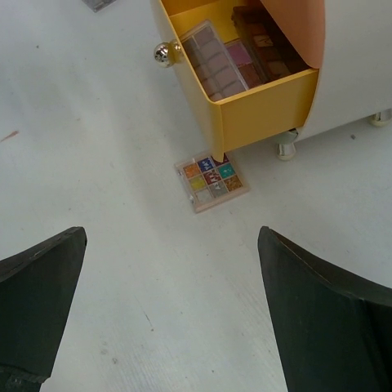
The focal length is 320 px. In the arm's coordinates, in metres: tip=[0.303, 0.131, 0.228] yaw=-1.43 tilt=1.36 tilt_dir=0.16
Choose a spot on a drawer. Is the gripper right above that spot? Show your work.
Drawer: at (267, 113)
Where the gripper would land: (203, 307)
Error right in the picture ≈ 0.065 m
Error up in the picture ≈ 0.128 m
Picture right, in the arm's axes = (cos(yaw), sin(yaw)) = (cos(-1.43), sin(-1.43)) = (0.140, -0.990)
Picture up, in the arm's axes = (-sin(yaw), cos(yaw)) = (0.990, 0.140)
Move = error right · picture right + error up · picture up = 0.065 · (0.140, -0.990) + 0.128 · (0.990, 0.140) = (0.136, -0.046) m
New position = tip + move = (0.303, 0.131) + (0.136, -0.046) = (0.439, 0.085) m
Distance to move = √(0.136² + (-0.046)²) = 0.144 m
Lined up (within 0.02 m)? 0.144 ≥ 0.02, so no
